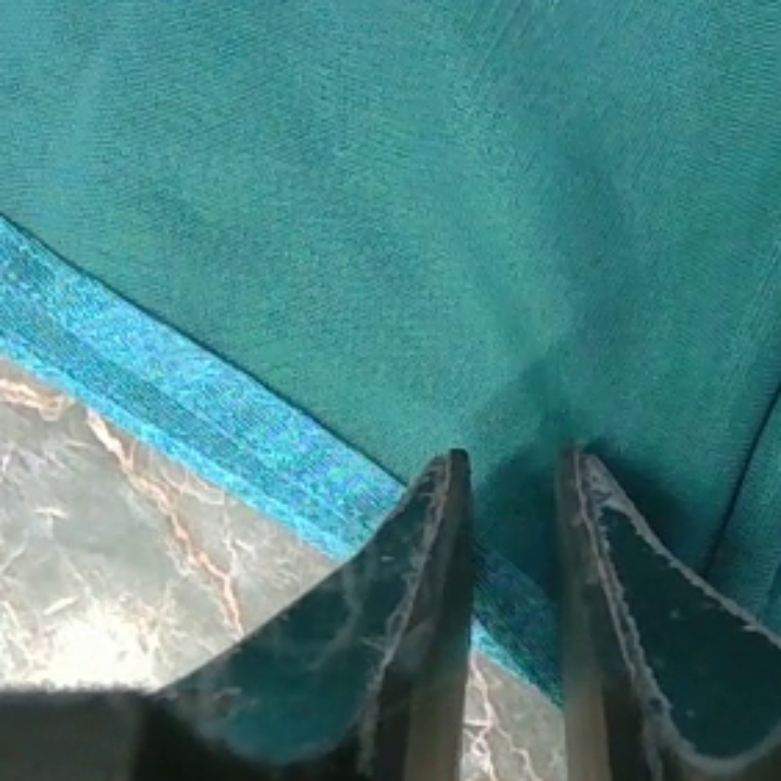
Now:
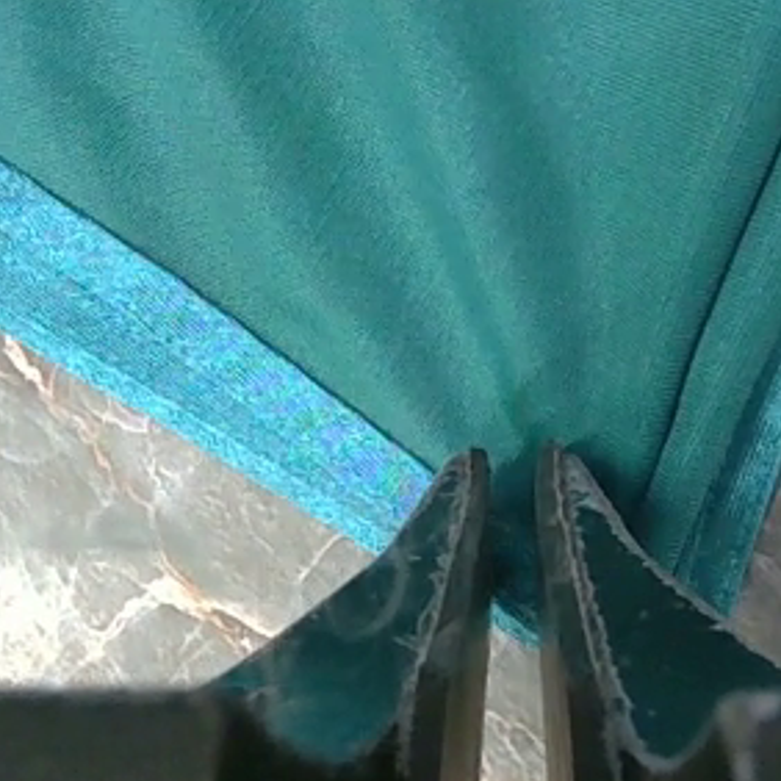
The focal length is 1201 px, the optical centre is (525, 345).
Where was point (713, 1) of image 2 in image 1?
out of view
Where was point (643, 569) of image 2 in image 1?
on the gripper
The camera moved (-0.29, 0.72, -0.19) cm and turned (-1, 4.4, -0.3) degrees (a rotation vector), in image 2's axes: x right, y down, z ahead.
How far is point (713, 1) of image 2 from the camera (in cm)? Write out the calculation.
Same point in image 1: out of view, so can't triangulate
Depth ≈ 14.6 cm
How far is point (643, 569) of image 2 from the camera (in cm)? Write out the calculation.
Same point in image 1: it moves with the camera, so can't triangulate
Depth ≈ 10.4 cm
